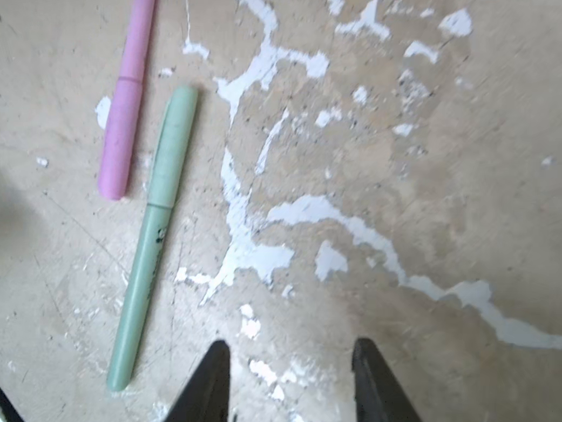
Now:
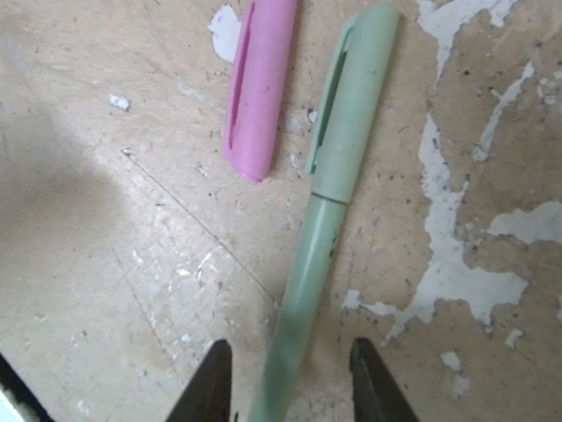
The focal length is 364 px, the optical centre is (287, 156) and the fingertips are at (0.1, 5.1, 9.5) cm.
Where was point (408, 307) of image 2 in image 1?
[217, 275]
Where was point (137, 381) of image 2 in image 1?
[46, 344]
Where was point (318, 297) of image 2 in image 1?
[151, 271]
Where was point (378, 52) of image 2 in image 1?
[180, 113]
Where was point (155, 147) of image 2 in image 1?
[62, 187]
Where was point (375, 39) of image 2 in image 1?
[177, 106]
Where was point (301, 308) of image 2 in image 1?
[140, 279]
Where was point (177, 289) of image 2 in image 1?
[73, 278]
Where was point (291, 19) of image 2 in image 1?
[136, 101]
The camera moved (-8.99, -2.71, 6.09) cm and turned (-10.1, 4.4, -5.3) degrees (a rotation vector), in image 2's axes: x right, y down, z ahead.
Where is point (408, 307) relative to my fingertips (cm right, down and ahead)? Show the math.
In image 1: (217, 275)
Lens distortion: small
With the camera's turn undone = (217, 275) rotated by (10.1, -4.4, 5.3) degrees = (183, 201)
Parallax in x = 183 - 408 = -225 px
Pixels from centre = 183 - 287 = -104 px
Depth = (focal length * move right - pixels from centre * move ahead) / parallax = (364 * (-8.99) - (-104) * 6.09) / (-225) = (-3272.36 - (-633.36)) / (-225) = -2639 / (-225) = 11.7 cm
Right of the camera ≈ 3.9 cm
Down from the camera ≈ 4.5 cm
From the fingertips = (right, down, depth) - fingertips = (3.9, 4.5, 11.7) - (0.1, 5.1, 9.5) = (3.8, -0.6, 2.2) cm
Would closing now pinch that exact spot? no
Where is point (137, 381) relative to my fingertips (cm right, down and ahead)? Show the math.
In image 1: (46, 344)
Lens distortion: small
With the camera's turn undone = (46, 344) rotated by (10.1, -4.4, 5.3) degrees = (8, 253)
Parallax in x = 8 - 137 = -129 px
Pixels from centre = 8 - 287 = -279 px
Depth = (focal length * move right - pixels from centre * move ahead) / parallax = (364 * (-8.99) - (-279) * 6.09) / (-129) = (-3272.36 - (-1699.11)) / (-129) = -1573.25 / (-129) = 12.2 cm
Right of the camera ≈ -5.0 cm
Down from the camera ≈ 7.1 cm
From the fingertips = (right, down, depth) - fingertips = (-5.0, 7.1, 12.2) - (0.1, 5.1, 9.5) = (-5.1, 2.0, 2.7) cm
Would closing now pinch that exact spot? no
